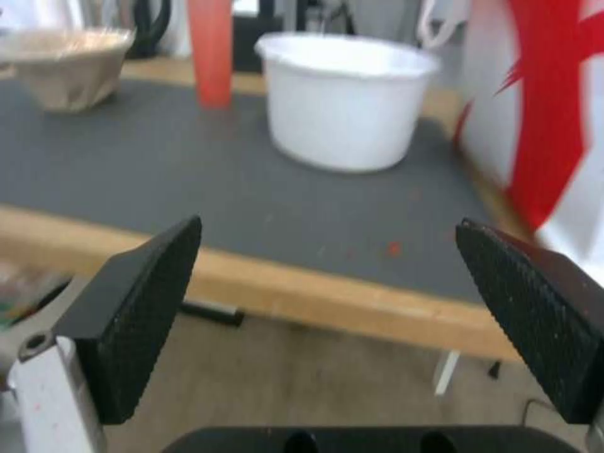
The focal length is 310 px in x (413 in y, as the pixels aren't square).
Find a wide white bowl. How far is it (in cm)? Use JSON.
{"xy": [346, 95], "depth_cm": 30.7}
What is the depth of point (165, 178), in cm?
31.8
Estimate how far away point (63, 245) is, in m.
0.230
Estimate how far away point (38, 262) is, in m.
0.240
